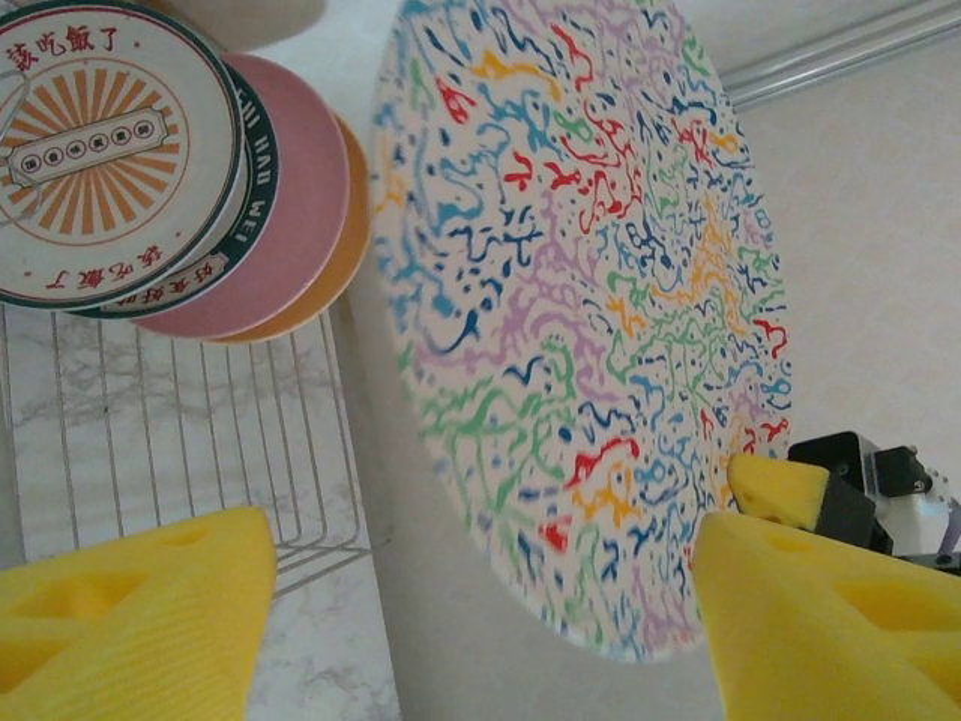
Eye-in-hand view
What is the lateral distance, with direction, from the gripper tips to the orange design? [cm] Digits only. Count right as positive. -21.2
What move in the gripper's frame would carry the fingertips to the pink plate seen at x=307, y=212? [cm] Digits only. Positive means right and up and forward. -11.3, -2.9, 29.3
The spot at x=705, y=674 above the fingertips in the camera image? no
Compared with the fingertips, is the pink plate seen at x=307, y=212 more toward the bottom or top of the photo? top
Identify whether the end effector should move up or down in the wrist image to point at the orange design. up
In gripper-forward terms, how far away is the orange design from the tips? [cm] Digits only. 26.9
